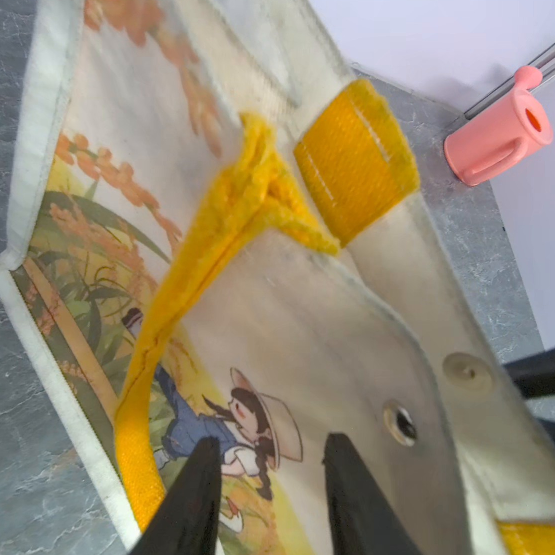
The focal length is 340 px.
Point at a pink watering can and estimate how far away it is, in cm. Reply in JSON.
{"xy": [498, 135], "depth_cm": 52.6}
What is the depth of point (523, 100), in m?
0.527
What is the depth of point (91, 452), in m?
0.227
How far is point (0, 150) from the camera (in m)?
0.260
